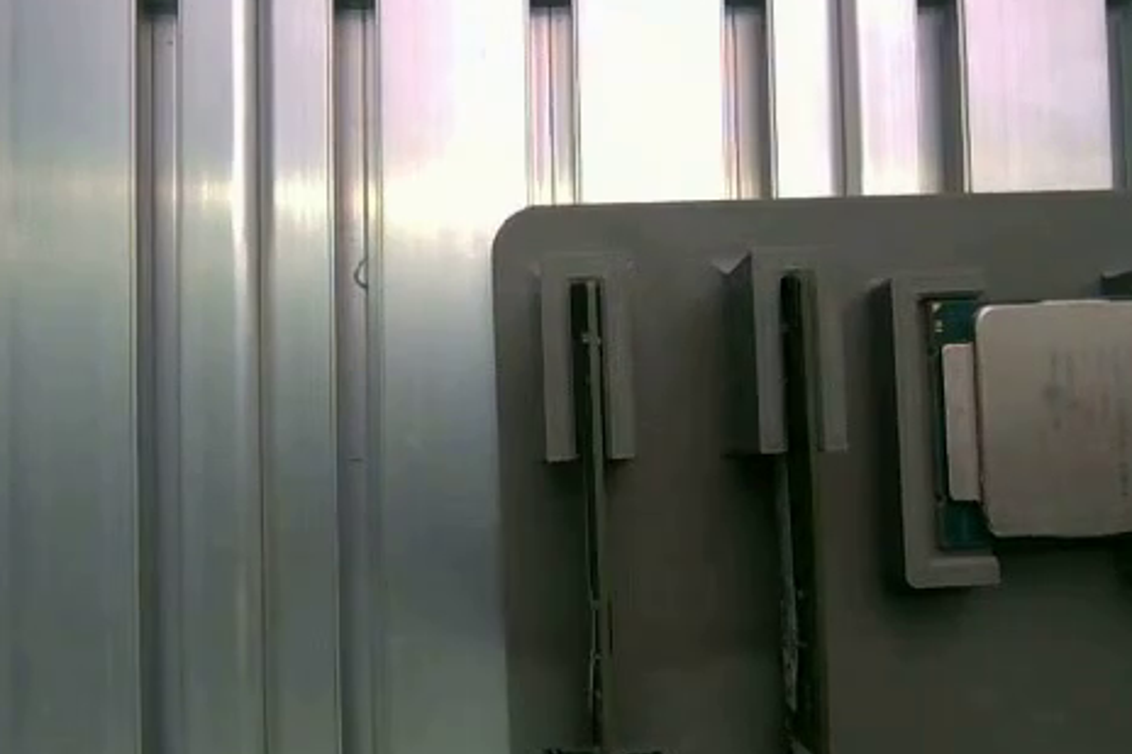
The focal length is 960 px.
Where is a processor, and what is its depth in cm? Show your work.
Position in the image: (1077, 413)
Endpoints: (1067, 301), (1078, 537)
Size in the image = √((1078 − 1067)² + (537 − 301)²) = 236 px
Physical size ≈ 4.2 cm
Distance = focal length × physical size ÷ size in the image = 960 × 4.2 ÷ 236 = 17.1 cm
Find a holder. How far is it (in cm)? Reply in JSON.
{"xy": [769, 367], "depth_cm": 16.5}
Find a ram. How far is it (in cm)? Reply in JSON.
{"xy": [598, 538], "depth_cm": 16.7}
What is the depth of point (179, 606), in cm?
19.0
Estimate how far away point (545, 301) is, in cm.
16.5
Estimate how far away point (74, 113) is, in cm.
19.3
